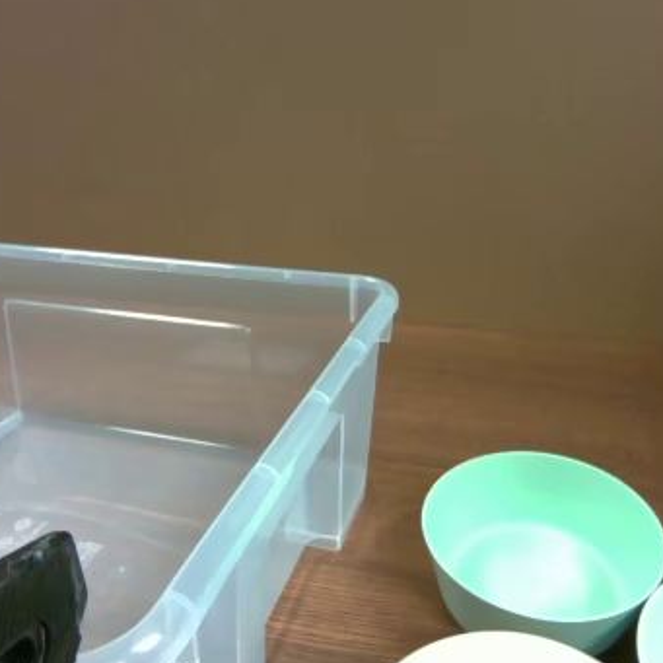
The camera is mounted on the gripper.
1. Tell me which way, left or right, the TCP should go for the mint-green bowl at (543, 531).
Right
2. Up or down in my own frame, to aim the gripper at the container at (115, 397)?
Down
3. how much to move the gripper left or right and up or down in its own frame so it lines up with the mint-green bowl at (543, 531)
Right by 81 mm, down by 183 mm
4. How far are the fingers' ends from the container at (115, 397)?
407 mm
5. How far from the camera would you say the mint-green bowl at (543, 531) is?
363 mm
